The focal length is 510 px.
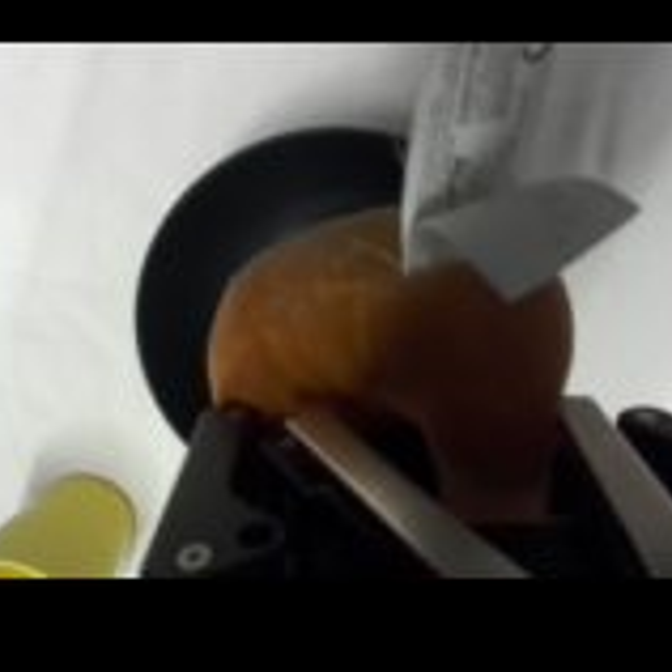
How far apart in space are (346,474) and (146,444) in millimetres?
258

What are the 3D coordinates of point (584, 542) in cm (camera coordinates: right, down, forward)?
(4.1, 3.4, 8.4)

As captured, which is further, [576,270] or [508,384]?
[576,270]

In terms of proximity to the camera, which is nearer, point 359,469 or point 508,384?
point 359,469

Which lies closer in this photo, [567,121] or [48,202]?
[567,121]

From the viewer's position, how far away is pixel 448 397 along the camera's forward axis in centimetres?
11.4

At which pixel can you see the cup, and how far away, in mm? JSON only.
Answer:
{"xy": [57, 533], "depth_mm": 281}

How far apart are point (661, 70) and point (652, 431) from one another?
210mm

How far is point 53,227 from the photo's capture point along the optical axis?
27.7 centimetres

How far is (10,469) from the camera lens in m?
0.332

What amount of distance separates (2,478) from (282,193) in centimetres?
25.9

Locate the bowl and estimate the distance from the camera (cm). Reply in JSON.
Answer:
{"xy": [227, 227], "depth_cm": 24.1}

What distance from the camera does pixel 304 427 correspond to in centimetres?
10.8

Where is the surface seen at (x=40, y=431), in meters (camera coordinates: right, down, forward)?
(-0.179, 0.058, 0.321)

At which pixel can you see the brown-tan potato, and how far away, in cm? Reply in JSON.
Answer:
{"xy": [389, 355], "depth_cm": 11.7}

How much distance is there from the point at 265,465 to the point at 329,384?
0.92 inches

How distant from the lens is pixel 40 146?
263 mm

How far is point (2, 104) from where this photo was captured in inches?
10.11

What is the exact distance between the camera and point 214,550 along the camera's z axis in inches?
3.18

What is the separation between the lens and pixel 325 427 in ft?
0.355
